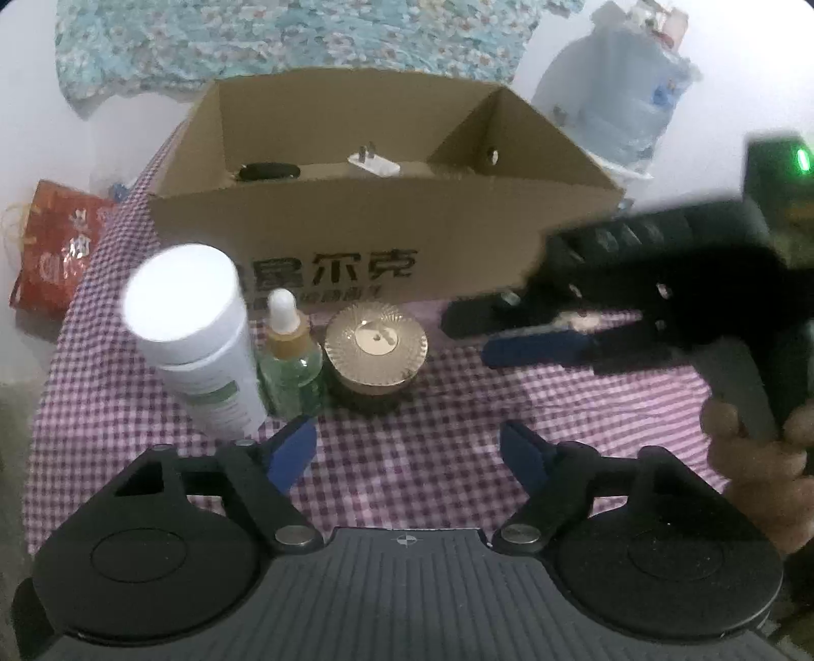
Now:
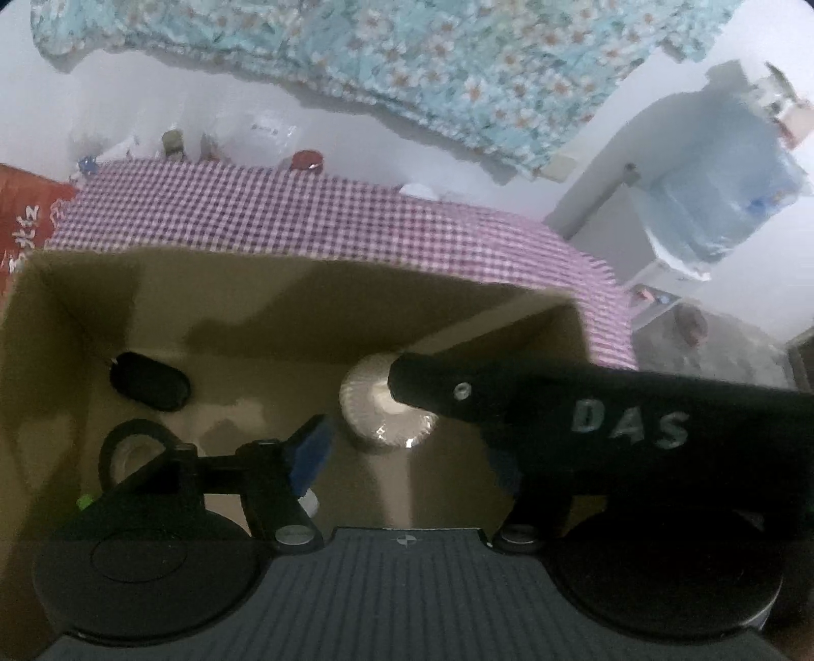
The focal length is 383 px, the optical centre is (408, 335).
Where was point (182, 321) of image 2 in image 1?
[298, 128]
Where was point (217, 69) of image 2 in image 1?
hidden
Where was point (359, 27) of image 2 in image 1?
[329, 46]
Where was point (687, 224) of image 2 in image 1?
[613, 133]
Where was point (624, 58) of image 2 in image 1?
[523, 25]
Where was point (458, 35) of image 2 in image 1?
[401, 39]
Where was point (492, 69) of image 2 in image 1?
[431, 59]
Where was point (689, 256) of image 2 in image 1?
[625, 158]
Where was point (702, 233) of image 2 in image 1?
[627, 135]
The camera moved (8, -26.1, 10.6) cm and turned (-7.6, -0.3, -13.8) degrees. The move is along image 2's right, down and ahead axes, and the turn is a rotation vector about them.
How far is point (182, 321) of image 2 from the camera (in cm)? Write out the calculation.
Same point in image 1: (298, 128)
Lens distortion: too large to triangulate
Depth ≈ 19.5 cm
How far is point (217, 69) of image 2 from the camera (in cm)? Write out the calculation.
Same point in image 1: hidden, so can't triangulate
Depth ≈ 55.9 cm
